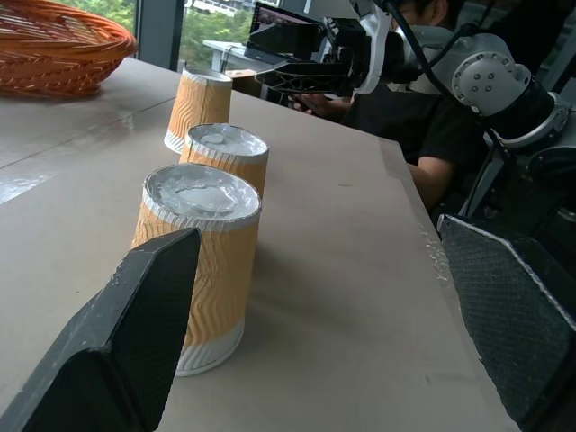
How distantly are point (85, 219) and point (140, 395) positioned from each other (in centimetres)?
22.0

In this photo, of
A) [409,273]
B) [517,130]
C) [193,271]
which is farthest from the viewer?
[517,130]

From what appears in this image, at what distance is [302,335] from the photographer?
8.54 inches

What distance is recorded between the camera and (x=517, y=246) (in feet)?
0.237

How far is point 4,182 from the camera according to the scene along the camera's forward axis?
0.844ft

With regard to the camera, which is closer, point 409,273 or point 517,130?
point 409,273

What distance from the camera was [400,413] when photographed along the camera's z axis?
19.1cm

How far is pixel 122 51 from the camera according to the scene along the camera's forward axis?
40.8 cm

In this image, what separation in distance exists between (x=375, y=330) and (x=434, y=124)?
29.10 inches

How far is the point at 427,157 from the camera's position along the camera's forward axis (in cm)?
84.8

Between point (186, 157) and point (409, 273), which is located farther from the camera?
point (409, 273)

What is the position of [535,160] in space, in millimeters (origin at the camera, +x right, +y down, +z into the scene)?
(254, -59, 360)

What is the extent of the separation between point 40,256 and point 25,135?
17.7 cm

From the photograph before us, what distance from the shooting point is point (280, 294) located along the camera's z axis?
0.241 metres

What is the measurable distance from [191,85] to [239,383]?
0.284 meters

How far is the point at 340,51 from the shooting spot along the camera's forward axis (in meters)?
0.313

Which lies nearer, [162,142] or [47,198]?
[47,198]

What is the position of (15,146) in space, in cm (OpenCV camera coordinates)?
(-23.5, -6.2, 30.2)

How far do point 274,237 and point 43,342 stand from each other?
0.175m

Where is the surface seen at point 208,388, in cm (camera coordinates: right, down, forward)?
(-3.9, 8.3, 17.1)

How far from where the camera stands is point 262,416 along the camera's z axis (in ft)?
0.547

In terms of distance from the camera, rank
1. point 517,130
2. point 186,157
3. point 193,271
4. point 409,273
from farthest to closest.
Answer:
point 517,130
point 409,273
point 186,157
point 193,271

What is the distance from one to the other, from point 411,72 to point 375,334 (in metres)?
0.247
